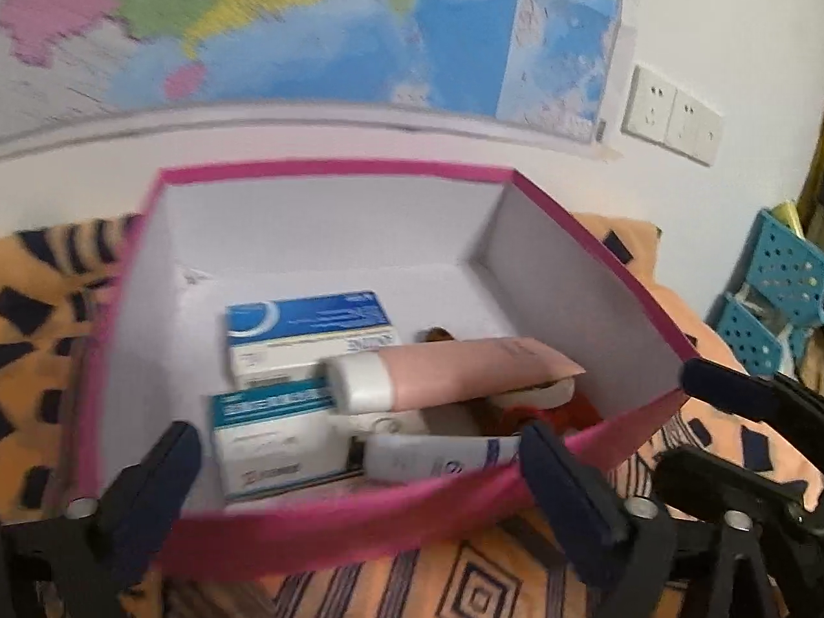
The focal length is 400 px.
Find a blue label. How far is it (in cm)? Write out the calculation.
Position in the image: (334, 313)
Edges: (227, 326), (382, 308)
Span in the image = √((382 − 227)² + (326 − 308)²) = 156 px
True span ≈ 10.6 cm
Depth = focal length × true span / span in the image = 400 × 10.6 / 156 = 27.2 cm
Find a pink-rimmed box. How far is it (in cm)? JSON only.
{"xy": [471, 252], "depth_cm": 37.2}
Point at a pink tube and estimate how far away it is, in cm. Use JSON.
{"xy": [428, 375], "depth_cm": 21.4}
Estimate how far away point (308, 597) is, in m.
0.157
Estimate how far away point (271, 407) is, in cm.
21.6
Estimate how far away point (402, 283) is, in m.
0.346
